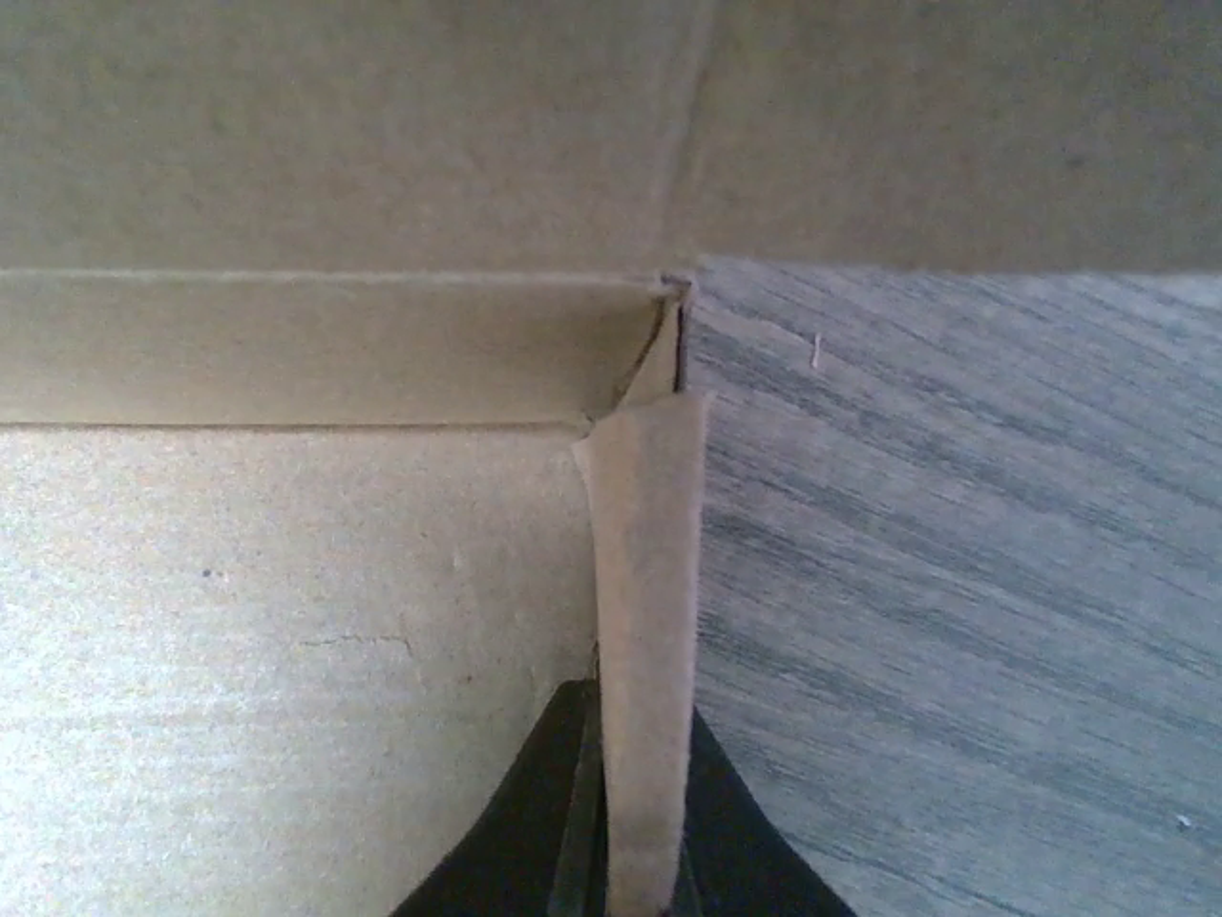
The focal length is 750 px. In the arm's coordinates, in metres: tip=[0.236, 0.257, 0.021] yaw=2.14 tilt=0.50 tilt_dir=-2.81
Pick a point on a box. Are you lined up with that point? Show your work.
Box: at (337, 256)
Going straight down, the gripper lands at: (619, 727)
Offset right in the image ≈ -0.037 m
Offset up in the image ≈ 0.061 m
Image right, in the arm's axes = (cos(yaw), sin(yaw)) = (cos(2.14), sin(2.14)) = (-0.539, 0.842)
Image up, in the arm's axes = (-sin(yaw), cos(yaw)) = (-0.842, -0.539)
Move = offset right × image right + offset up × image up = -0.037 × (-0.539, 0.842) + 0.061 × (-0.842, -0.539) = (-0.031, -0.064) m
Target = tip + move = (0.236, 0.257) + (-0.031, -0.064) = (0.205, 0.193) m
Distance to move = √((-0.031)² + (-0.064)²) = 0.071 m
Lined up (within 0.02 m)? 0.071 ≥ 0.02, so no
